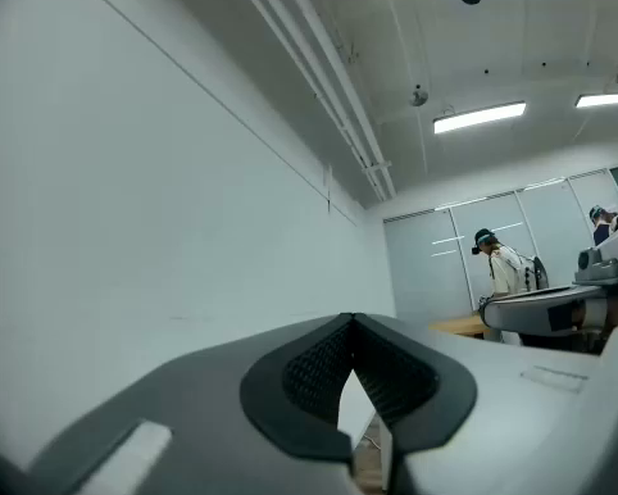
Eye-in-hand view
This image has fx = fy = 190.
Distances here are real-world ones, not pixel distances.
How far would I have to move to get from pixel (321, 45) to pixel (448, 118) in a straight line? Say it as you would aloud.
one hundred forty-seven centimetres
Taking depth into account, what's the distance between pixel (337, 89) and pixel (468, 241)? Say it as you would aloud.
two hundred fifty centimetres
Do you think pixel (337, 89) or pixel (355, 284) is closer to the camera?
pixel (337, 89)
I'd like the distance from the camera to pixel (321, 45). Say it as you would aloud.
ninety-two centimetres
